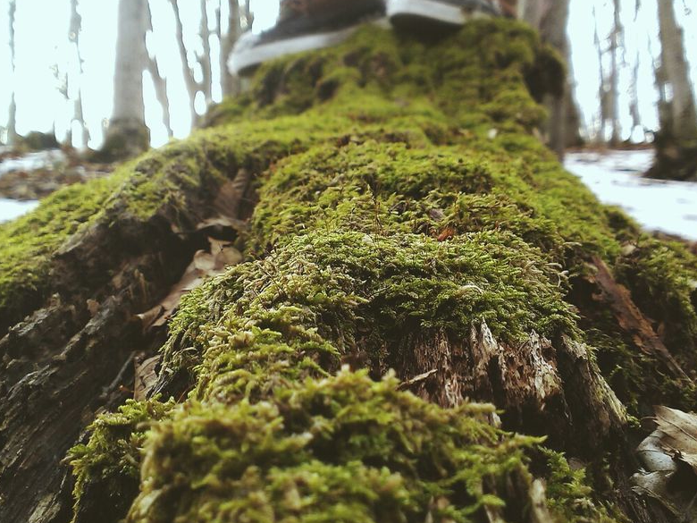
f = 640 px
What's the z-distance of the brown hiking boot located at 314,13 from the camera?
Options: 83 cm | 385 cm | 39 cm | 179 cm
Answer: 83 cm
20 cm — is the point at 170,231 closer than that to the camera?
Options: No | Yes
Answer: No
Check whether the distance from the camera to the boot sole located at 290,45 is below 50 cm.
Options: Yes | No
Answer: No
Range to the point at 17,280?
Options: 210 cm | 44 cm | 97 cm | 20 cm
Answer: 44 cm
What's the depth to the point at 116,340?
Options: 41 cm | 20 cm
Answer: 41 cm
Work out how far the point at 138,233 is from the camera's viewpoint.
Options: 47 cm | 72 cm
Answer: 47 cm
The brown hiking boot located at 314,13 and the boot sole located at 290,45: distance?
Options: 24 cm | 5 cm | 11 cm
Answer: 5 cm
